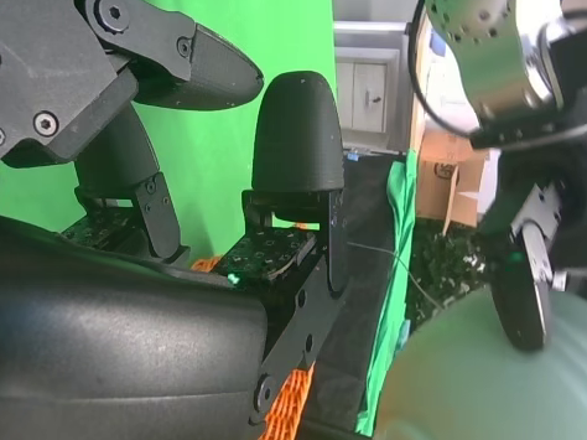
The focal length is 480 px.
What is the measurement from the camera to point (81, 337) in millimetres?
69

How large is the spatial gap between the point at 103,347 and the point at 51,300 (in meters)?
0.01

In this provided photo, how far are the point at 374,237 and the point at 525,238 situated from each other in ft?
3.14

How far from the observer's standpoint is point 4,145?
86 mm

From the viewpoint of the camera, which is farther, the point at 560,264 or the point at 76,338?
the point at 560,264

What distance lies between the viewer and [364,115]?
7.486 ft

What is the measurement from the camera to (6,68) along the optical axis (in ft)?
0.28

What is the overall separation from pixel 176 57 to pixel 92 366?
0.266 feet

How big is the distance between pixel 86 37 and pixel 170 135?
0.772 feet

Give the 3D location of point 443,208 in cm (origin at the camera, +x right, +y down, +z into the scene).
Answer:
(75.5, -5.9, 245.5)

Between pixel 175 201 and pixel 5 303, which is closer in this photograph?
pixel 5 303

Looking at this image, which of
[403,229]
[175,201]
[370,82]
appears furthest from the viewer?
[370,82]

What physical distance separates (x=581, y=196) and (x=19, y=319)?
26.9cm

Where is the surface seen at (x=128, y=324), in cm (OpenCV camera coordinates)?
(-2.6, 1.6, 7.5)

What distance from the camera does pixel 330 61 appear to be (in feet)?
2.32

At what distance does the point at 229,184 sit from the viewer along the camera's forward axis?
1.424 ft

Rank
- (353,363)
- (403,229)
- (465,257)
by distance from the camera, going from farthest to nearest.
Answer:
(465,257)
(403,229)
(353,363)

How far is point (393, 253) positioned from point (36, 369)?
110.4cm

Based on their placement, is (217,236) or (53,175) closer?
(53,175)

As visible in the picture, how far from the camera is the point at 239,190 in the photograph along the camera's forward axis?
1.492 ft

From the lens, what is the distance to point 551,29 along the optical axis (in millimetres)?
231

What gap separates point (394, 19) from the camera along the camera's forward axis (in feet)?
7.50

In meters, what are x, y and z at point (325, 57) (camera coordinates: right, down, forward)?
(0.045, -0.234, 0.684)
